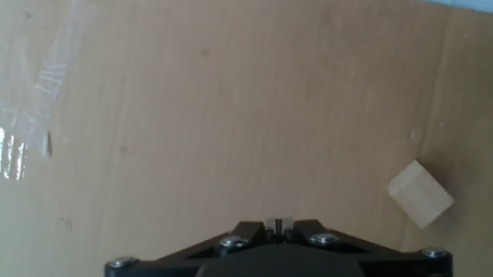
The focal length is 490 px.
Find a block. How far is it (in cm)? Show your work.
Pixel: (418, 193)
Opposite edges: (403, 209), (435, 180)
Apparent size = sqrt((435 - 403)^2 + (209 - 180)^2) = 43 px
Physical size ≈ 3.0 cm
Distance from the camera = focal length * physical size / apparent size = 490 * 3.0 / 43 = 34.2 cm
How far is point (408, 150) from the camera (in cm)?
35.1
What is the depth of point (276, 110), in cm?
35.3
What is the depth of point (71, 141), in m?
0.362
